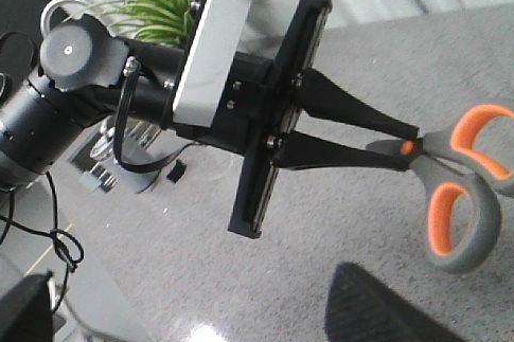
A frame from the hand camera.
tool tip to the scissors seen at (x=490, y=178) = 16 cm
